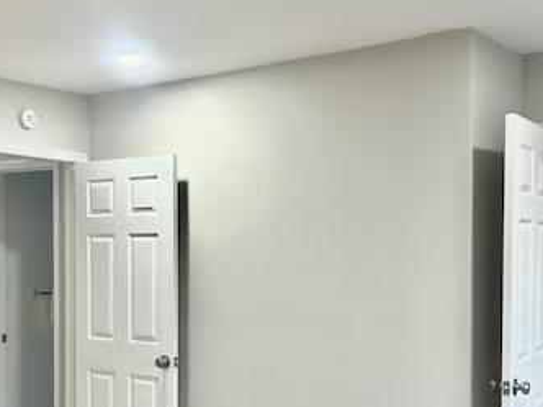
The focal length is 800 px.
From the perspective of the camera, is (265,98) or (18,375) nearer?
(265,98)

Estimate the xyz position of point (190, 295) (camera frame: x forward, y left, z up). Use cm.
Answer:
(442, 45, -51)

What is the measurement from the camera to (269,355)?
4.10 m

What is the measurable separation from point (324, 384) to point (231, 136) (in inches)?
54.8

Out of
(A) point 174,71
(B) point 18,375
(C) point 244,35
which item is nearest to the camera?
(C) point 244,35

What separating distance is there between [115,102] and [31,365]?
7.08ft

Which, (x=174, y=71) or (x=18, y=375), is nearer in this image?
(x=174, y=71)

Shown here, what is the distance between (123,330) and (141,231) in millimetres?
576

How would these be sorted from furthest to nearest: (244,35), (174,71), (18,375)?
(18,375) > (174,71) > (244,35)

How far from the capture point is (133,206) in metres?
4.44

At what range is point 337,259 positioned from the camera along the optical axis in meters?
3.92

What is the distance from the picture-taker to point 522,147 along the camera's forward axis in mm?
3569

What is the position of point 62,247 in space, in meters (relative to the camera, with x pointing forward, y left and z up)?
(4.89, 1.29, -0.27)

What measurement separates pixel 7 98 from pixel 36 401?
96.6 inches

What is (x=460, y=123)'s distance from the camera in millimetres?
3645

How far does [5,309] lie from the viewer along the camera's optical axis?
18.0ft

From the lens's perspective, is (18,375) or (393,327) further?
(18,375)

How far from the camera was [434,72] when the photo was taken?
3712 millimetres

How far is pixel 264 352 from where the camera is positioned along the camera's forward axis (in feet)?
13.5

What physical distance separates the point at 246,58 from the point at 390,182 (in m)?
0.95

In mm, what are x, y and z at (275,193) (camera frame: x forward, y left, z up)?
(4142, -18, 48)

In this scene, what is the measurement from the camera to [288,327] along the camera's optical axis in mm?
4048

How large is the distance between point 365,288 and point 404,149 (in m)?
0.67
